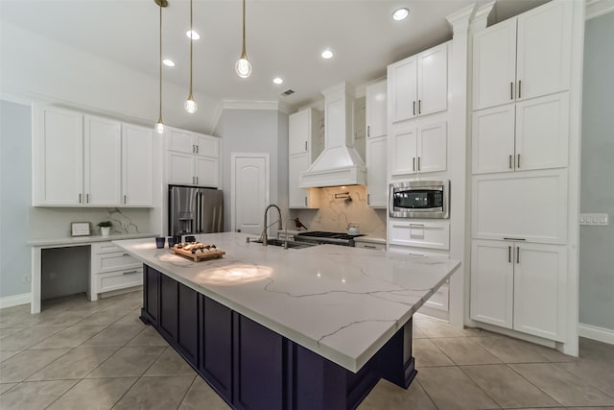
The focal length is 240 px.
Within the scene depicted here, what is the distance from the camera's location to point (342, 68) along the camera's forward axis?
10.7 ft

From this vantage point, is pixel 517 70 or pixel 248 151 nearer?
pixel 517 70

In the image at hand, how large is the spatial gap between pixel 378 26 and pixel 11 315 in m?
5.16

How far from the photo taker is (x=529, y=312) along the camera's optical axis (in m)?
2.12

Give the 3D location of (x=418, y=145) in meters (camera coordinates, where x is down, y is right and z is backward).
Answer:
(-0.67, 1.26, -2.69)

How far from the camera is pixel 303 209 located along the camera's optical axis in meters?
4.64

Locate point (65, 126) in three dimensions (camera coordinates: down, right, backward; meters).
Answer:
(-1.01, -3.09, -3.05)

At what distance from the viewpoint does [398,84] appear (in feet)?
9.27

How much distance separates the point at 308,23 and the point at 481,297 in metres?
3.24

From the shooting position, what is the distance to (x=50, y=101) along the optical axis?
3.08 m

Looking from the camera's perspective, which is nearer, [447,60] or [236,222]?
[447,60]

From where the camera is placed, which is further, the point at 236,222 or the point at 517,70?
the point at 236,222

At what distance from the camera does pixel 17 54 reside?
8.61 ft

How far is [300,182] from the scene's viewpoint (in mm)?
4070

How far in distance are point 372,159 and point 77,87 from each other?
13.2ft

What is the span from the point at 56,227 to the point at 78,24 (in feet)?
8.30

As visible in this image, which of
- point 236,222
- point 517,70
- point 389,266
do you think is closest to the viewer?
point 389,266

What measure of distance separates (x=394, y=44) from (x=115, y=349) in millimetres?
4157

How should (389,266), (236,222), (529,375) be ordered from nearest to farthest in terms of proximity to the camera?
1. (389,266)
2. (529,375)
3. (236,222)

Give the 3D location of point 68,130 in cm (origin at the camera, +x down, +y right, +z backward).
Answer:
(-96, -307, -307)

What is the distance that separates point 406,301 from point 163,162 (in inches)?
155

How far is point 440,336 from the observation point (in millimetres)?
2279

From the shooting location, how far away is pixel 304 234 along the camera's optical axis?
150 inches
